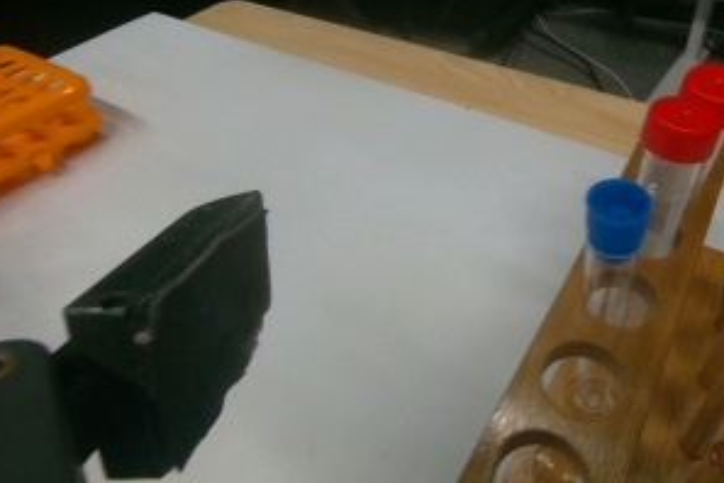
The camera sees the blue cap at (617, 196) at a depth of 13.8 cm.
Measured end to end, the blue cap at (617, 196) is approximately 2.0 cm.
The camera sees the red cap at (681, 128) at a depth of 14.7 cm.
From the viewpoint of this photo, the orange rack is 33.9 cm away.
